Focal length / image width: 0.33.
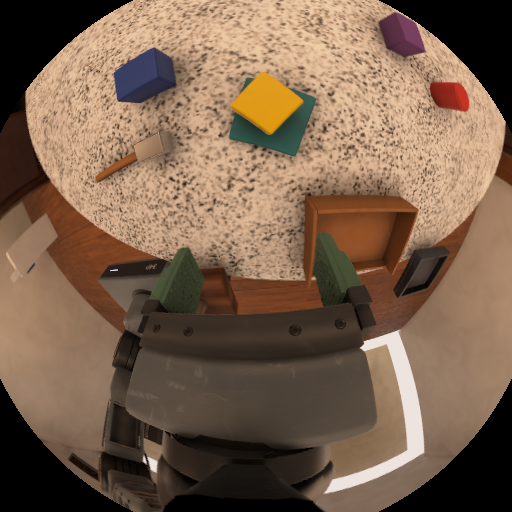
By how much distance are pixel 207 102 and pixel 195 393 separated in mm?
255

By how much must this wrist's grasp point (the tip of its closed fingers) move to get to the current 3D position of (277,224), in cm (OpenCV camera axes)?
(3.4, -5.0, 12.3)

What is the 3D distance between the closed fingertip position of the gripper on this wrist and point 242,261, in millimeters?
174

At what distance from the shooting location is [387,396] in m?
2.14

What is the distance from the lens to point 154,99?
127 millimetres

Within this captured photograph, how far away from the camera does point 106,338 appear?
2416mm

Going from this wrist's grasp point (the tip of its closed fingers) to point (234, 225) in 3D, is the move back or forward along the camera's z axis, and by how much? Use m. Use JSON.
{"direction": "forward", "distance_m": 0.125}

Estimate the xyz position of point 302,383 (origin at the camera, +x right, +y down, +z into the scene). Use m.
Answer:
(0.015, 0.040, 0.042)

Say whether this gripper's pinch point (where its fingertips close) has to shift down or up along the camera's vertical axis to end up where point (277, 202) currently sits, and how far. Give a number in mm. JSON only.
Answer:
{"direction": "up", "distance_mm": 77}

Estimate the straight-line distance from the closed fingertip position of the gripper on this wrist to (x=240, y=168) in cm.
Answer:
13.6

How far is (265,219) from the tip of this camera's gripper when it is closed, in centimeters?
13.1

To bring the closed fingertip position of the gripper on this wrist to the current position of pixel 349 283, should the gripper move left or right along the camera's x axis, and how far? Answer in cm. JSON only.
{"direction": "right", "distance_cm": 4.9}

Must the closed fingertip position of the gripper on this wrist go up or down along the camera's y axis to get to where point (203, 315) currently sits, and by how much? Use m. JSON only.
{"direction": "down", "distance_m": 0.024}

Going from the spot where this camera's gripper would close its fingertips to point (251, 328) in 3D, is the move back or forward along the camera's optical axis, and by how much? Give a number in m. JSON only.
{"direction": "back", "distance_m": 0.070}

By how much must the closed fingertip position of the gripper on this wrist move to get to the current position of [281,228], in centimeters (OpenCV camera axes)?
(4.1, -4.4, 12.7)

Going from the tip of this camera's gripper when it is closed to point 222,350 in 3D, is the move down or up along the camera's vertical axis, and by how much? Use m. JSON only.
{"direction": "down", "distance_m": 0.033}

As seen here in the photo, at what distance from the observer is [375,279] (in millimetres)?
1475

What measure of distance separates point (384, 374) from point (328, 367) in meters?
4.93

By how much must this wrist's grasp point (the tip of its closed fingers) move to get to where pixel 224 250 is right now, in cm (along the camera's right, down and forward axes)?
(-5.2, -1.2, 15.7)

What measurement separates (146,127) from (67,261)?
297.9 centimetres
